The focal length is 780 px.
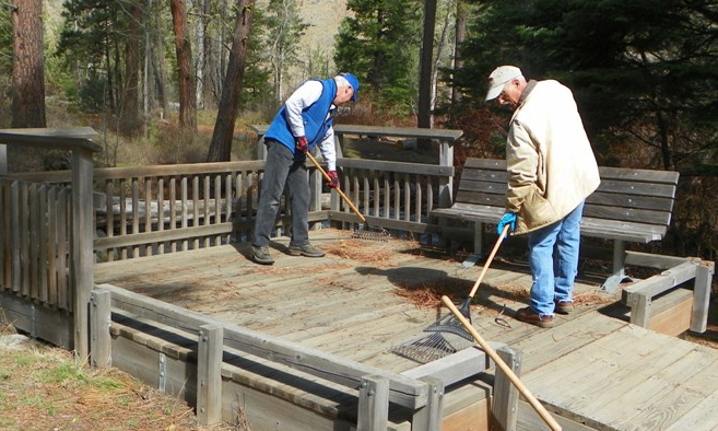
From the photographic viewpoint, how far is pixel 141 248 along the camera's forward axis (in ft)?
23.8

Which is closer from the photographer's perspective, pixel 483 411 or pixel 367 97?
pixel 483 411

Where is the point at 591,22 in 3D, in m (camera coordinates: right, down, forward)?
(2.64, -2.19, 8.90)

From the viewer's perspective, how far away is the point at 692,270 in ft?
20.8

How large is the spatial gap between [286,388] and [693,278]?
4.12 metres

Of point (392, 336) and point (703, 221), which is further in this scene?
point (703, 221)

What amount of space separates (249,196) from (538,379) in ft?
13.8

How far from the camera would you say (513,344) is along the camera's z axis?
16.0 feet

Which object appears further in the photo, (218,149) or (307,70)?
(307,70)

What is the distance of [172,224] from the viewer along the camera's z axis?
7291mm

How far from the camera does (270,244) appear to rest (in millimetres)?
7862

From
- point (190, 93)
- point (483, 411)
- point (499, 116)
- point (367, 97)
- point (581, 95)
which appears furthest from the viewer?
point (367, 97)

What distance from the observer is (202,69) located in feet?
140

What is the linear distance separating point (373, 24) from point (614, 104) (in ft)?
93.5

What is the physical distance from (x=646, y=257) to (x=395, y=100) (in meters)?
29.6

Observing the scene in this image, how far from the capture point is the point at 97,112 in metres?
33.9

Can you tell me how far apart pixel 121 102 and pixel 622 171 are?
1177 cm

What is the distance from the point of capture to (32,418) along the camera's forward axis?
4411mm

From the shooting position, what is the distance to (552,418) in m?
3.88

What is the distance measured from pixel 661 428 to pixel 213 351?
2.36 metres

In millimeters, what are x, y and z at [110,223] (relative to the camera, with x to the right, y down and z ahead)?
(-2147, 71, 6717)

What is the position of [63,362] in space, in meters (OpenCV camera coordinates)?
(-1.99, 0.99, 5.25)

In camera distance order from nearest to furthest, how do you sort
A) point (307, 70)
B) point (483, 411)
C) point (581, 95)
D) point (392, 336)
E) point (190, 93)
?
point (483, 411) < point (392, 336) < point (581, 95) < point (190, 93) < point (307, 70)
